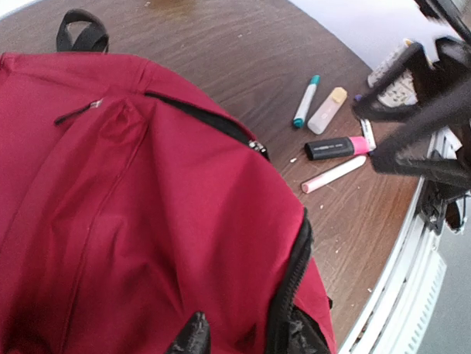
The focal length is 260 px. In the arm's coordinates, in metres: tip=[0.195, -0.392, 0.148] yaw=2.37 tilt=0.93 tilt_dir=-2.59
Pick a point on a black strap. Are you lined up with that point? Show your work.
Black strap: pixel (93, 37)
Where the gripper would land if it went straight down: (221, 319)
Gap right in the image: about -0.159 m
Gap up in the image: about 0.255 m
Image right, in the arm's axes = (cos(yaw), sin(yaw)) = (cos(2.37), sin(2.37)) = (-0.717, 0.697)
Image up, in the arm's axes = (-sin(yaw), cos(yaw)) = (-0.697, -0.717)
Move = gap right * image right + gap up * image up = -0.159 * (-0.717, 0.697) + 0.255 * (-0.697, -0.717) = (-0.064, -0.294) m
Goal = tip + move = (0.195, -0.392) + (-0.064, -0.294) = (0.131, -0.686) m
Length of the move = sqrt((-0.064)^2 + (-0.294)^2) = 0.301 m
Lined up (within 0.02 m)? 0.301 >= 0.02, so no
